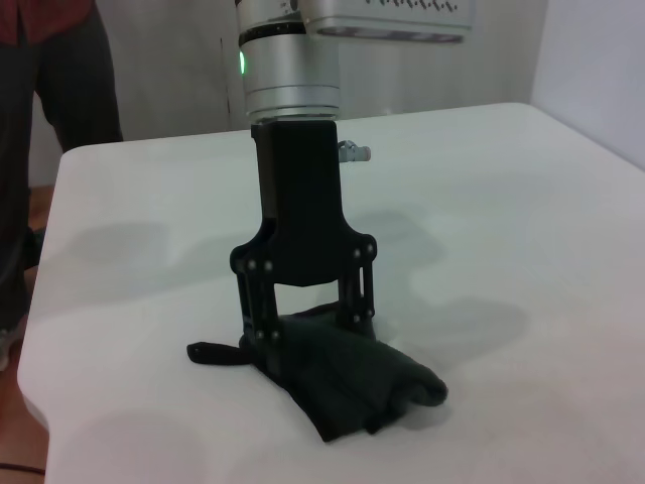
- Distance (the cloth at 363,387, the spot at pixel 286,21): 198 mm
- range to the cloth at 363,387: 344 mm
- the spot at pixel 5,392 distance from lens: 1349 mm
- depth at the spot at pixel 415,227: 542 mm
